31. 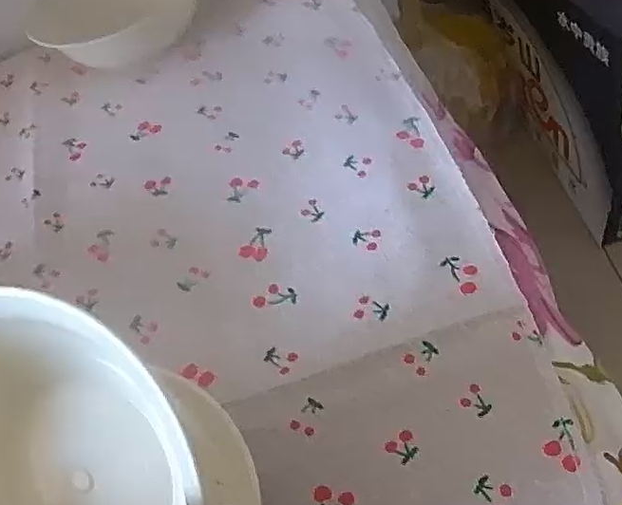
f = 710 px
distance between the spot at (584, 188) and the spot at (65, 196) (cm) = 47
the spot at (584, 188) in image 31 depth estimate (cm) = 63
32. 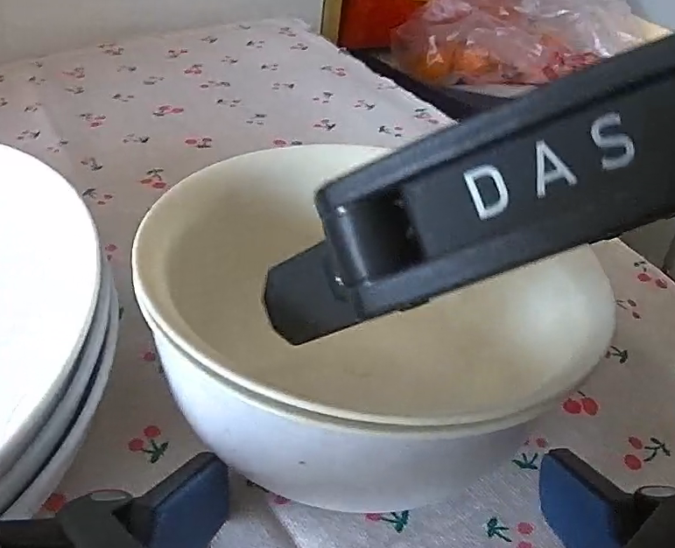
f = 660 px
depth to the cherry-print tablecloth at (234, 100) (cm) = 36
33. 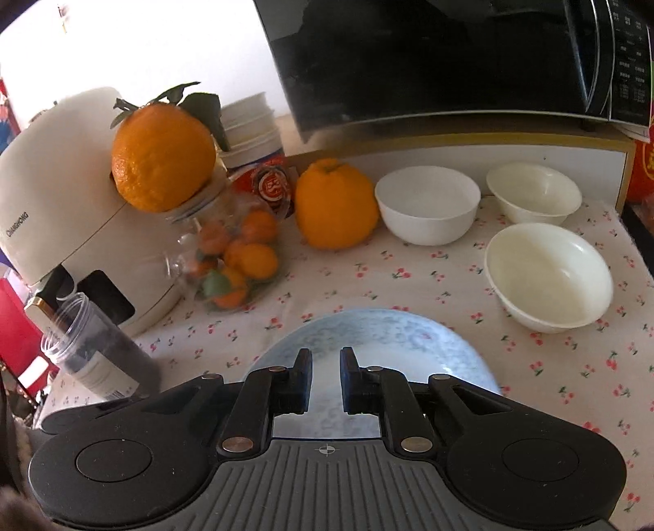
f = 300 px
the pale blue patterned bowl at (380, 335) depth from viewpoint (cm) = 22
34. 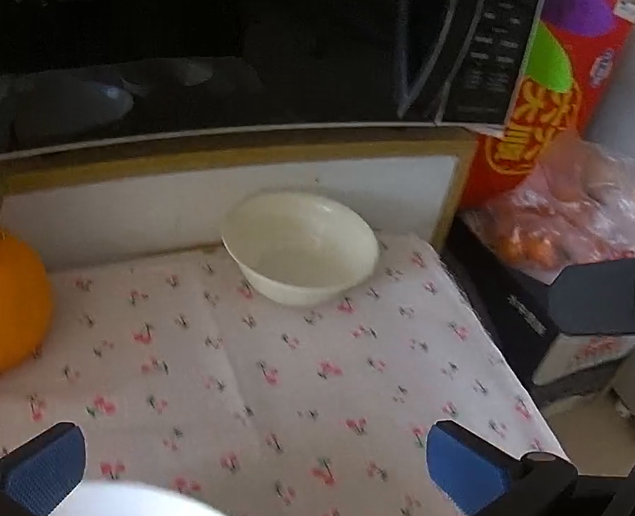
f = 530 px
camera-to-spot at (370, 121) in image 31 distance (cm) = 33
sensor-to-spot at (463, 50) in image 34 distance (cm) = 36
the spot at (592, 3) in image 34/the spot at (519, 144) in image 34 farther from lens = spot at (519, 144) in image 34
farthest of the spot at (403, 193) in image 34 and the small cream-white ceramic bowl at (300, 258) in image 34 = spot at (403, 193) in image 34
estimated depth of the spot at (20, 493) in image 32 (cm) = 11
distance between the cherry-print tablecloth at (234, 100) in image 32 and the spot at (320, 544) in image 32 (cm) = 27
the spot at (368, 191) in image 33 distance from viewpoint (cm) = 30
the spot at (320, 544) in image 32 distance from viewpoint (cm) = 15
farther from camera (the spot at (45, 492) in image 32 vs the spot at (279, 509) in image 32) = spot at (279, 509) in image 32
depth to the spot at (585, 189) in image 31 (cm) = 63
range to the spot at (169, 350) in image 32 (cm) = 12
